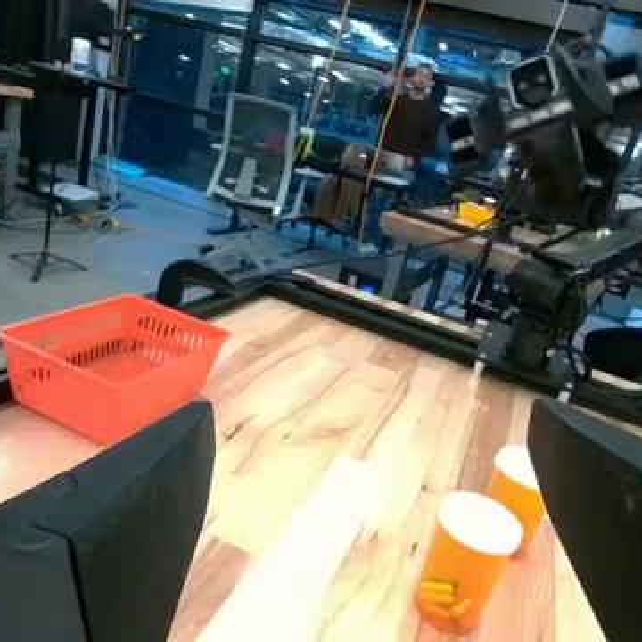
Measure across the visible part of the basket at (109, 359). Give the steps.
Actual span ≈ 15.5 cm
Opposite edges: (14, 396), (223, 341)
Span in pixels = √((223 - 14)² + (396 - 341)²) = 216 px
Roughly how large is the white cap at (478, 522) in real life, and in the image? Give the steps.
Actual span ≈ 4.4 cm
Opposite edges: (443, 505), (520, 543)
Span in pixels = √((520 - 443)² + (543 - 505)²) = 86 px
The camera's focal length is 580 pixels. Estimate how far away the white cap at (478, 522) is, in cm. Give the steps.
Depth = focal length · actual span / span in pixels = 580 · 4.4 / 86 = 29.7 cm
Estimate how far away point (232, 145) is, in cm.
271.9
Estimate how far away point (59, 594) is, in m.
0.057
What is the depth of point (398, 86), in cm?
321.5
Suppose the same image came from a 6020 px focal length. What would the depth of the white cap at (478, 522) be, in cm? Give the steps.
Depth = focal length · actual span / span in pixels = 6020 · 4.4 / 86 = 308.0 cm
